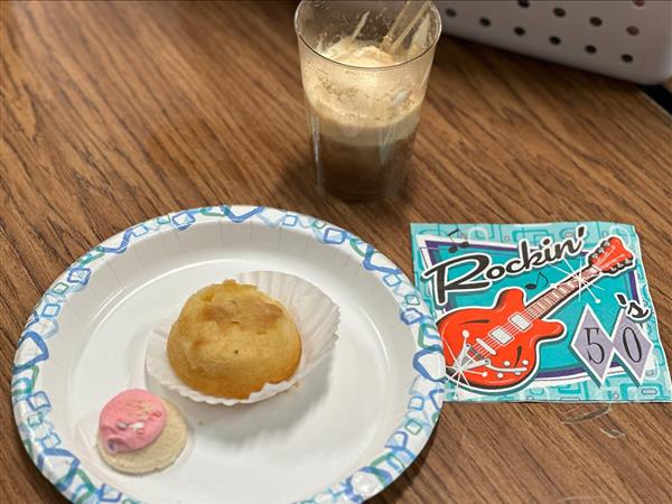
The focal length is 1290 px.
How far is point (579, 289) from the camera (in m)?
0.714
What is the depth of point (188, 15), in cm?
88.5
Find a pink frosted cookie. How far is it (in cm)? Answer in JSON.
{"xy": [140, 432], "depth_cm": 61.4}
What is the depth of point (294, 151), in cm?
79.2
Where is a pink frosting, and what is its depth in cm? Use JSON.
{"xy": [131, 420], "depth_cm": 61.7}
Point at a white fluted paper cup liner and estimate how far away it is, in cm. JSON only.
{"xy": [299, 309], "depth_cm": 67.2}
